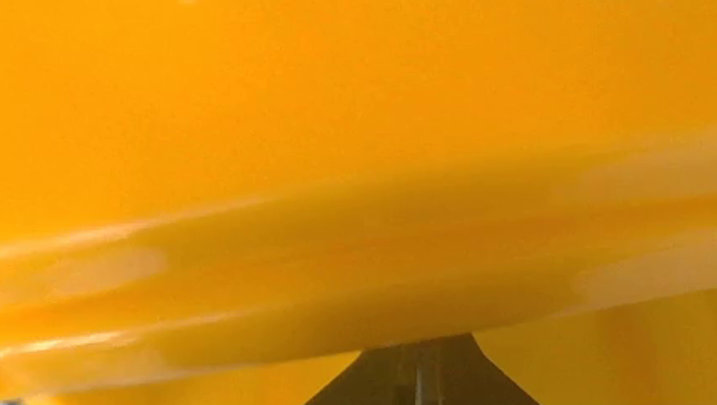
sensor-to-pixel (354, 264) distance = 3 inches
Distance (the yellow bin @ (424, 252), pixel (165, 239)) = 1 inch
the yellow bin @ (424, 252) distance from lens = 3 inches
distance from camera to pixel (165, 239) = 3 inches
pixel (442, 130) depth = 3 inches
pixel (115, 115) / pixel (355, 60) distance = 1 inch
